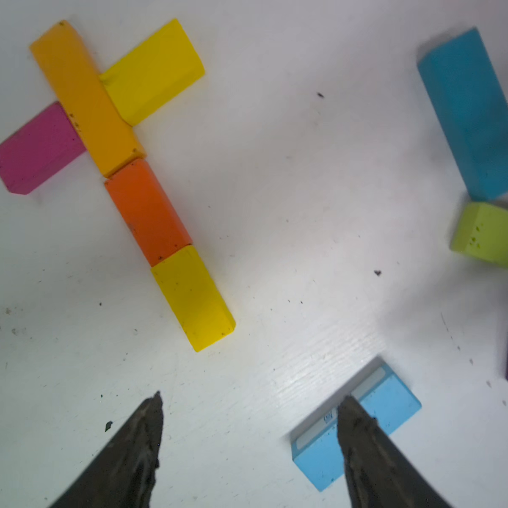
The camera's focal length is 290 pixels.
Measure how far the amber block at pixel (x=86, y=96) is from the gripper's fingertips. [millimetres] Answer in JSON. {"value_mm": 196}
Measure how far the teal block at pixel (x=475, y=114) is from the gripper's fingertips. [millimetres] Answer in JSON. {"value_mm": 196}
Measure how far the orange block at pixel (x=147, y=211) is from the gripper's fingertips. [millimetres] Answer in JSON. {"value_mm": 133}
Measure how far the yellow block at pixel (x=194, y=299) is from the gripper's fingertips. [millimetres] Answer in JSON. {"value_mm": 100}
Measure how far the magenta block at pixel (x=35, y=149) is from the gripper's fingertips. [millimetres] Answer in JSON. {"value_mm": 202}
